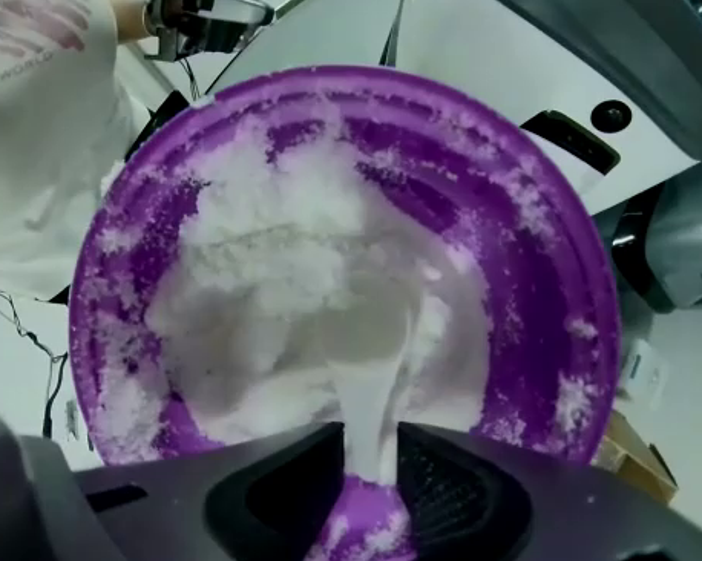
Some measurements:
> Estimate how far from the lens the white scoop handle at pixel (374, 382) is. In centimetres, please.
10.3 centimetres
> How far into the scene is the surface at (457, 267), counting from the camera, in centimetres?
10.5 centimetres
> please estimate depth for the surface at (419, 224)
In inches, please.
4.2 inches
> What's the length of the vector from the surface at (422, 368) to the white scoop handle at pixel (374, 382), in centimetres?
2.4 centimetres
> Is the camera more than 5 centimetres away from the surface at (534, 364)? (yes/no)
Yes
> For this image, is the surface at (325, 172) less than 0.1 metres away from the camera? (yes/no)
Yes
